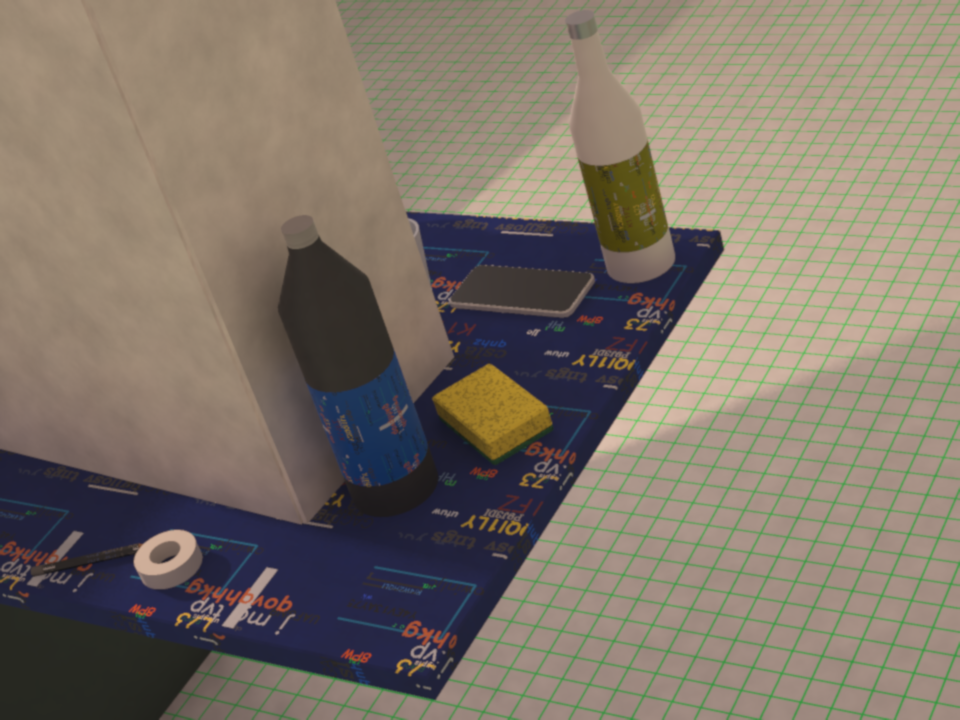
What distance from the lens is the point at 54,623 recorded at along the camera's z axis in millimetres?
2552

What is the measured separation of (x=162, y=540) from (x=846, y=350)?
158.0 cm

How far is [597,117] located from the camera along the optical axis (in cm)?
185.7

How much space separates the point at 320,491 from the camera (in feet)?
5.868

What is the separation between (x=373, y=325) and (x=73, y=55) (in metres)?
0.357

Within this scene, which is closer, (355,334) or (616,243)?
(355,334)

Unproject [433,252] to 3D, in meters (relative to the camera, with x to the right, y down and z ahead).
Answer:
(-0.054, -0.125, 2.125)

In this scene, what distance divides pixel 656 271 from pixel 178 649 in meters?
1.183

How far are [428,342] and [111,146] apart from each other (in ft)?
1.510

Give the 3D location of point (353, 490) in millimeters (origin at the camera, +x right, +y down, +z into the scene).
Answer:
(-122, 126, 1753)

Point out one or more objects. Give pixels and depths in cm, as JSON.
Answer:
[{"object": "bottle", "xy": [616, 163], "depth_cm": 187.9}, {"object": "phone", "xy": [522, 291], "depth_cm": 199.4}]

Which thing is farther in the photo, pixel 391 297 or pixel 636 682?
pixel 636 682

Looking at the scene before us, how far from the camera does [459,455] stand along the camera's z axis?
1803 millimetres

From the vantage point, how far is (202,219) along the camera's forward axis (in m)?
1.600

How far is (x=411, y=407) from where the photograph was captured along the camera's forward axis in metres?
1.725

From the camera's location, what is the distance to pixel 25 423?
1.959 m

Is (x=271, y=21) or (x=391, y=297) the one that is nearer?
(x=271, y=21)

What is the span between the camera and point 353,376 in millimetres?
1658
